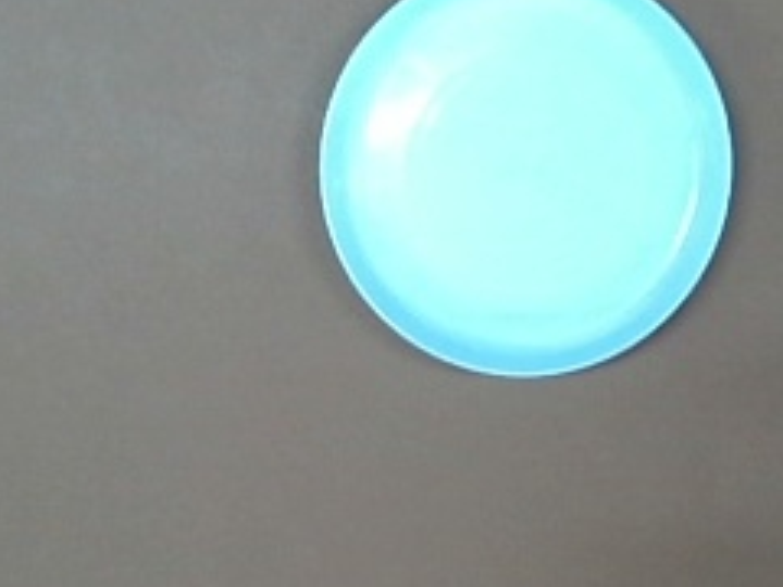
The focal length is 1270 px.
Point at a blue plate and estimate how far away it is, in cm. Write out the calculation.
Position in the image: (526, 145)
Opposite edges: (321, 167), (729, 167)
Size in pixels = 729 - 321 = 408 px
Actual size ≈ 18.4 cm
Distance from the camera = focal length × actual size / size in pixels = 1270 × 18.4 / 408 = 57.3 cm
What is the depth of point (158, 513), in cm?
62.5
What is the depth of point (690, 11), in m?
0.567
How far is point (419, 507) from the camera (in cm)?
61.8
